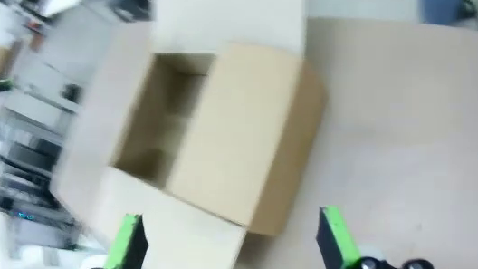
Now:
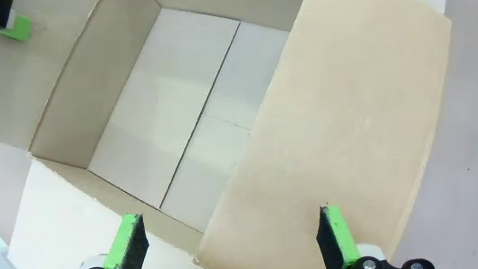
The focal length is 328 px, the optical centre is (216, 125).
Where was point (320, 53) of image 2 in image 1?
[221, 92]
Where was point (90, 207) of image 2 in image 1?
[136, 185]
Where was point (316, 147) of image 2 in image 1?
[219, 135]
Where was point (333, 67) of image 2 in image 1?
[228, 97]
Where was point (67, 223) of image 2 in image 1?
[125, 196]
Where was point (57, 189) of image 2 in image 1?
[121, 180]
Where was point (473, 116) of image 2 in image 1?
[364, 111]
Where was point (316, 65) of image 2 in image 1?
[220, 98]
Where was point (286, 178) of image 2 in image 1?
[206, 150]
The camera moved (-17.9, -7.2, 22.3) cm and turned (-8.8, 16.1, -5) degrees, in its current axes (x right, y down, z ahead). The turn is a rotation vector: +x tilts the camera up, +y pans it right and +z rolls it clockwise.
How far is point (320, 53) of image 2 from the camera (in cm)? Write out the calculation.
Match in image 1: (221, 92)
Lens distortion: small
With the camera's turn undone = (221, 92) rotated by (8.8, -16.1, 5) degrees = (131, 34)
Parallax in x = 131 − 320 = -189 px
Pixels from centre = 131 − 216 = -85 px
Depth = (focal length × move right − pixels from centre × move ahead) ÷ parallax = (328 × (-17.9) − (-85) × 22.3) ÷ (-189) = (-5871.2 − (-1895.5)) ÷ (-189) = -3975.7 ÷ (-189) = 21.0 cm
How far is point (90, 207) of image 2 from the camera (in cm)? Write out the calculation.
Match in image 1: (136, 185)
Lens distortion: too large to triangulate
Depth ≈ 28.0 cm
